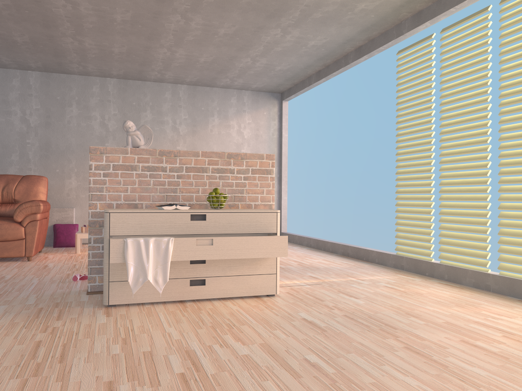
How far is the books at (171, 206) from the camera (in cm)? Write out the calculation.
Opposite edges: (156, 206), (189, 206)
Real span ≈ 23.1 cm
Span in pixels = 189 - 156 = 33 px
Focal length ≈ 450 px
Depth = focal length · real span / span in pixels = 450 · 23.1 / 33 = 315.0 cm
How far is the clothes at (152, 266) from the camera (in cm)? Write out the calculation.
Opposite edges: (159, 237), (160, 294)
Real span ≈ 34.6 cm
Span in pixels = √((160 - 159)² + (294 - 237)²) = 57 px
Depth = focal length · real span / span in pixels = 450 · 34.6 / 57 = 273.2 cm
